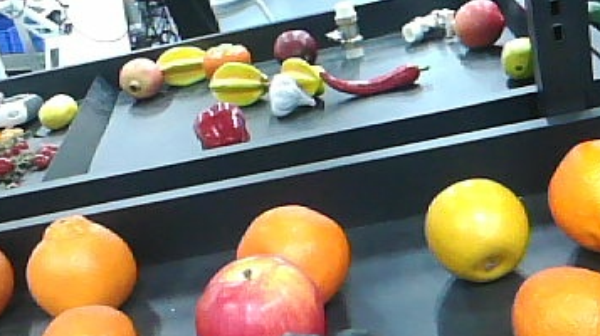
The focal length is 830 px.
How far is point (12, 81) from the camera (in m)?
1.62
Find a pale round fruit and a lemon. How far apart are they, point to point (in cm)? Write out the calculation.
Pale round fruit: at (57, 111), depth ≈ 144.5 cm
Lemon: at (476, 220), depth ≈ 65.2 cm
Offset in the image plane ≈ 59.6 cm
Depth offset = 144.5 - 65.2 = 79.3 cm
Straight-line distance = √(offset in the image plane² + depth offset²) = √(59.6² + 79.3²) = 99.2 cm
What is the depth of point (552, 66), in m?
0.81
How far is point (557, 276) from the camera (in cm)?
54.3
